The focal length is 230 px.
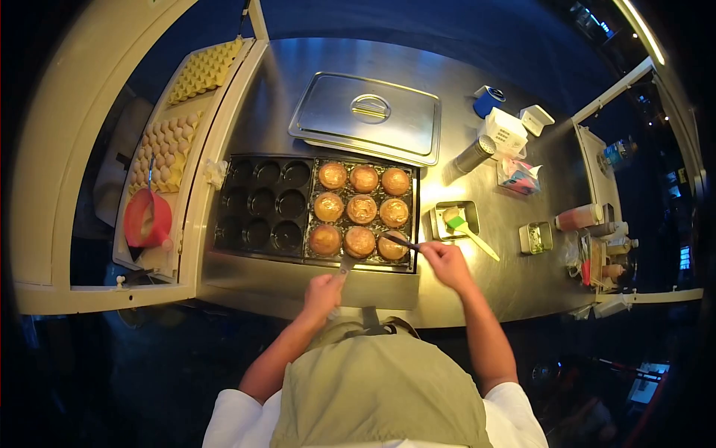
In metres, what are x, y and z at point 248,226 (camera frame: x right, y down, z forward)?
(-0.311, -0.006, 0.582)

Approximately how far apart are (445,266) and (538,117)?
82.4 cm

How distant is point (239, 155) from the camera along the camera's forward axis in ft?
2.003

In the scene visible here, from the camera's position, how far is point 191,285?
0.525 metres

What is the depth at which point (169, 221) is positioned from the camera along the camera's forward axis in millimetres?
491

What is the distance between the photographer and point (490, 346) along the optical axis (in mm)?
343

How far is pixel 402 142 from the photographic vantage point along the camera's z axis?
61.2cm

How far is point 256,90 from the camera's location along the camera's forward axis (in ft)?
2.446

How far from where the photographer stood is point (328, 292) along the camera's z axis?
1.467ft

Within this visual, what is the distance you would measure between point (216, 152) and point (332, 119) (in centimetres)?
38.9

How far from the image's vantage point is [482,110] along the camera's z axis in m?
0.669

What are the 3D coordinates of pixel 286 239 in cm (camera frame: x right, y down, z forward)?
(-20.1, 2.8, 59.5)

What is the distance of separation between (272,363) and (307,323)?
0.112m

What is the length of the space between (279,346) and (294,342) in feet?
0.109

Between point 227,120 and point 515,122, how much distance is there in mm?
982

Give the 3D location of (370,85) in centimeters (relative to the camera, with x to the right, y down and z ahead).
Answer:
(2.9, -45.3, 62.8)

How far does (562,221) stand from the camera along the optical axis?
62.1 cm
